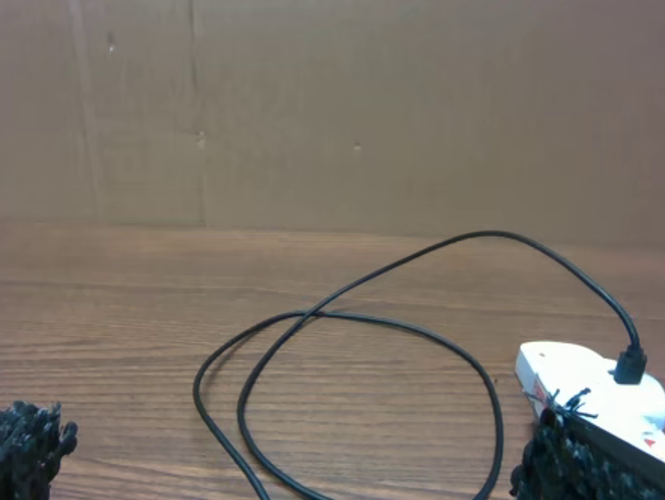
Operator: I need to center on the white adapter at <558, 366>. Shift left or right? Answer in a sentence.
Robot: With the gripper as reference, the white adapter at <558, 366> sits to the right.
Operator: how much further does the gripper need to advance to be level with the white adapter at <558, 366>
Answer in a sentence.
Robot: The approach depth from the fingertips to the white adapter at <558, 366> is about 8.5 in.
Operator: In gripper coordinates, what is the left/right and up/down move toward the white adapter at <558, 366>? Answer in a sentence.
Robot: The alignment correction needed for the white adapter at <558, 366> in the end effector's frame is 7.4 in to the right and 6.0 in down.
